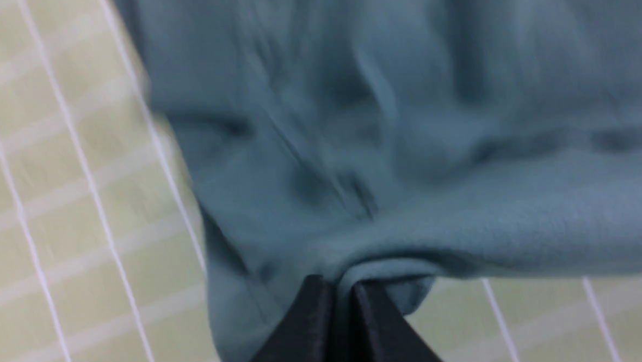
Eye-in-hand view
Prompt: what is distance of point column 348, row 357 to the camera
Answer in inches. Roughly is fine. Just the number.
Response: 4

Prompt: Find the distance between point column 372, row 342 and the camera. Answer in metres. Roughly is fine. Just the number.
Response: 0.08

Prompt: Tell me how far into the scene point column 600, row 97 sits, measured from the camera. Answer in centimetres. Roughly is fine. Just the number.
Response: 22

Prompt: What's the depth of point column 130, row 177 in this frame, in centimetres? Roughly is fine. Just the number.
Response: 28

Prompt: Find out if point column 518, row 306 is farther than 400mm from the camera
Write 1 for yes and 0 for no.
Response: 0

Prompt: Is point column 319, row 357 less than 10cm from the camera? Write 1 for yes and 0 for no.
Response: 1

